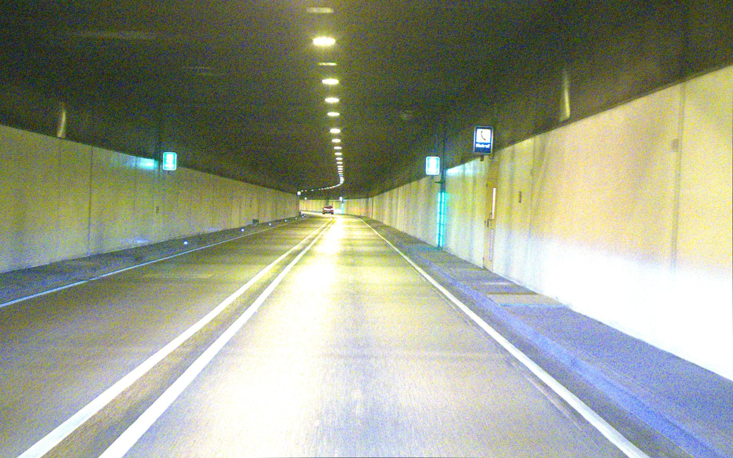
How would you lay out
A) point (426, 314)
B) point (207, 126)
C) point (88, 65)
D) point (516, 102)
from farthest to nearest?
point (207, 126)
point (88, 65)
point (516, 102)
point (426, 314)

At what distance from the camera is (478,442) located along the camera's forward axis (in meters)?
8.67

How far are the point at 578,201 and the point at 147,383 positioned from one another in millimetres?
9463

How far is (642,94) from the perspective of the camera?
48.9 feet

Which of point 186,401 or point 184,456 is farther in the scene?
point 186,401

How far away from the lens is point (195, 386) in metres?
10.9

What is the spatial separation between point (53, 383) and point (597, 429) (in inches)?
190

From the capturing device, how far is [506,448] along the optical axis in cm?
834

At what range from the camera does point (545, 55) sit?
22.8m

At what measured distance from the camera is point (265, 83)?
120 feet

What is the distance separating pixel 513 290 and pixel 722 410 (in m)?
12.9

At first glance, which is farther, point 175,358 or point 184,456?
point 175,358

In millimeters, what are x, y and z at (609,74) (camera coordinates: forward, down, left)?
(17043, -1936, -3191)

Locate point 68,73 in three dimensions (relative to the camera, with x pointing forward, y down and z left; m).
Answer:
(28.20, -3.24, 6.38)

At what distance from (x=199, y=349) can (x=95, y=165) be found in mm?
18375

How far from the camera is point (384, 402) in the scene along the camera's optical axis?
10.2 meters

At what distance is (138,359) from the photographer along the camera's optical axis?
12828 millimetres

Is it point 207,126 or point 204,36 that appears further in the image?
point 207,126

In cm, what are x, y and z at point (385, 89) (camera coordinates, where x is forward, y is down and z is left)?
(3798, -390, -60)

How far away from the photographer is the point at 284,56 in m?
29.6

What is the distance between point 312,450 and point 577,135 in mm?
12000

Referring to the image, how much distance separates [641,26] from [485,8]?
7.46m

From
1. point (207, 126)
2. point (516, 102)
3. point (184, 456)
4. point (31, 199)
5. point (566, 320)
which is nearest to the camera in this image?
point (184, 456)
